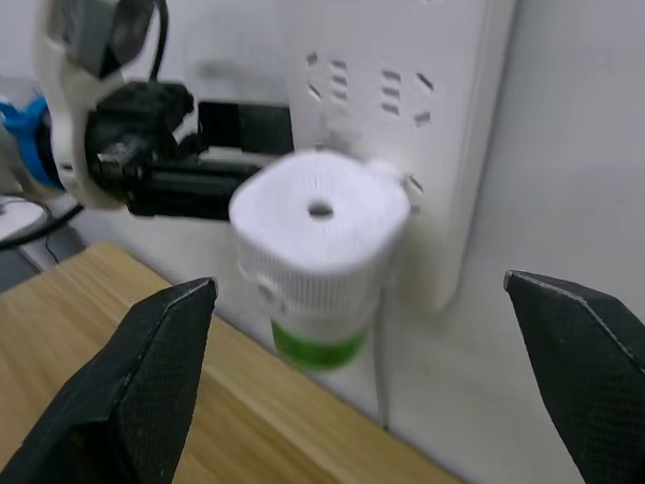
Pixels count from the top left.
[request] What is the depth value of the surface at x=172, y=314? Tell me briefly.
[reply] Approximately 7.9 cm.
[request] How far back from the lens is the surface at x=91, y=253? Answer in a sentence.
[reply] I'd say 60.6 cm.
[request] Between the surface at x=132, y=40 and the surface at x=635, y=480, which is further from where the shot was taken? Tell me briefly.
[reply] Farther: the surface at x=132, y=40
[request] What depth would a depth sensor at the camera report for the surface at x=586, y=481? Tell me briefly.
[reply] 7.2 cm.
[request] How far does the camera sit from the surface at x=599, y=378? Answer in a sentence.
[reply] That's 6.9 cm.
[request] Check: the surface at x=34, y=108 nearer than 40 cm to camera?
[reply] yes
